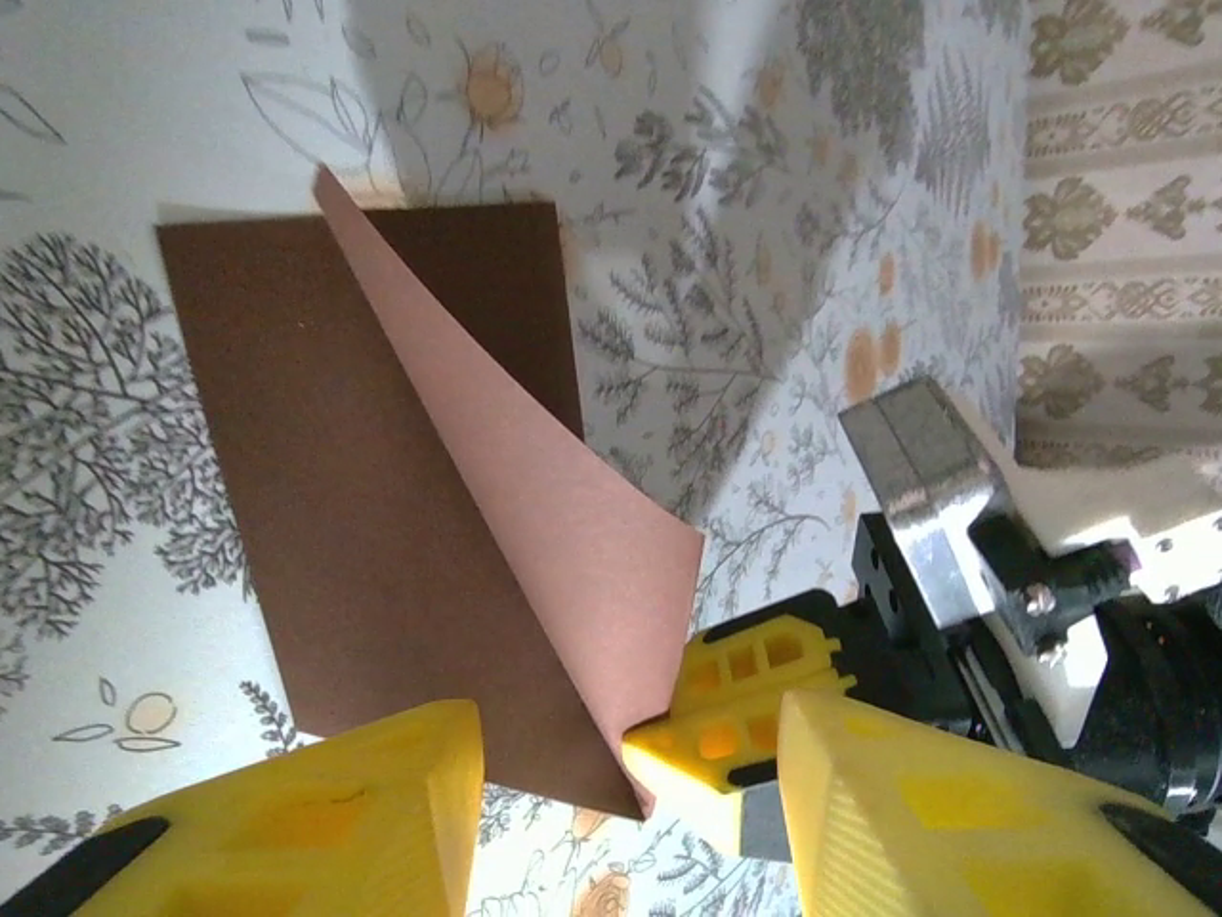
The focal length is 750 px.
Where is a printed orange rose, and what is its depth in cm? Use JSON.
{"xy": [493, 75], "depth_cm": 17.2}
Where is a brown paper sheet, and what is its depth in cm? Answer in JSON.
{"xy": [396, 610], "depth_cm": 16.2}
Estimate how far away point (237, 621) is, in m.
0.137
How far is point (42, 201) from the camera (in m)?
0.109
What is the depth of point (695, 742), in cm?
19.1
